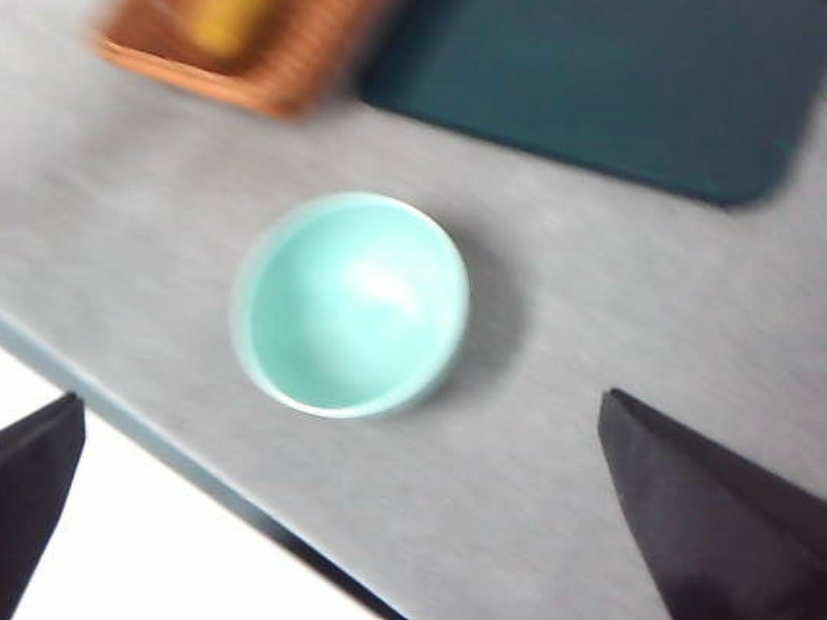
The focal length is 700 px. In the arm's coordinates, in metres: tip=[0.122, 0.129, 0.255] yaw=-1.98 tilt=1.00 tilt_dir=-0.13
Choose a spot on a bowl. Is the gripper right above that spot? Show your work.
Bowl: pixel (355, 310)
Going straight down, the gripper lands at: (547, 585)
Offset right in the image ≈ -0.084 m
Offset up in the image ≈ 0.143 m
Image right, in the arm's axes = (cos(yaw), sin(yaw)) = (cos(-1.98), sin(-1.98)) = (-0.398, -0.917)
Image up, in the arm's axes = (-sin(yaw), cos(yaw)) = (0.917, -0.398)
Move = offset right * image right + offset up * image up = -0.084 * (-0.398, -0.917) + 0.143 * (0.917, -0.398) = (0.165, 0.020) m
Target = tip + move = (0.122, 0.129) + (0.165, 0.020) = (0.287, 0.149) m
Distance to move = sqrt(0.165^2 + 0.020^2) = 0.166 m
Lined up (within 0.02 m)? 0.166 >= 0.02, so no
